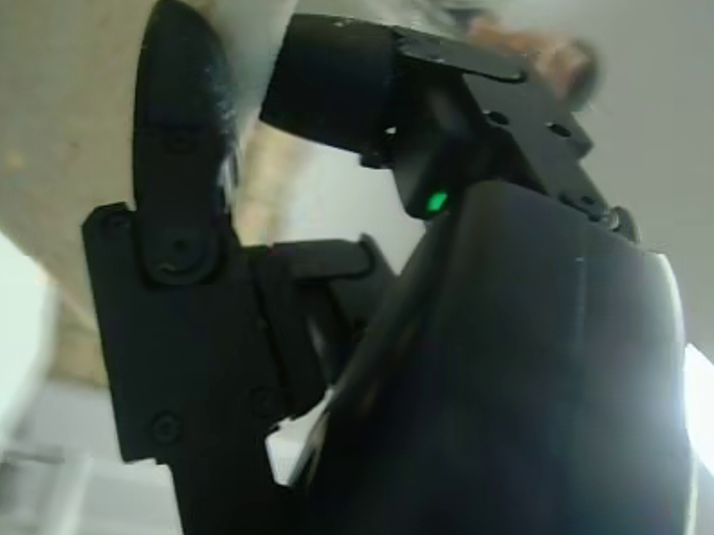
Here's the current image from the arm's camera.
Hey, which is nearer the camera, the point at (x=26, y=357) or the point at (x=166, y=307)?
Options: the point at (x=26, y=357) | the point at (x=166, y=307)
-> the point at (x=166, y=307)
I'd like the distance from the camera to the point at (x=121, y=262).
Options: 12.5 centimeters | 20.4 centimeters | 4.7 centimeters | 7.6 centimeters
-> 7.6 centimeters
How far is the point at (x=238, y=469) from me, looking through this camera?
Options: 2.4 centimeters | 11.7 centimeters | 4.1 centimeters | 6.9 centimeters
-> 6.9 centimeters
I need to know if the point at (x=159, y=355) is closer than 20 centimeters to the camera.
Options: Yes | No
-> Yes
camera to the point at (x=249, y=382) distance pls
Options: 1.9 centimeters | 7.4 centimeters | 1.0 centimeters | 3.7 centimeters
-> 7.4 centimeters
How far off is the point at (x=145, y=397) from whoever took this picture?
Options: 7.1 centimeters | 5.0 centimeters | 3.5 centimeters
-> 7.1 centimeters
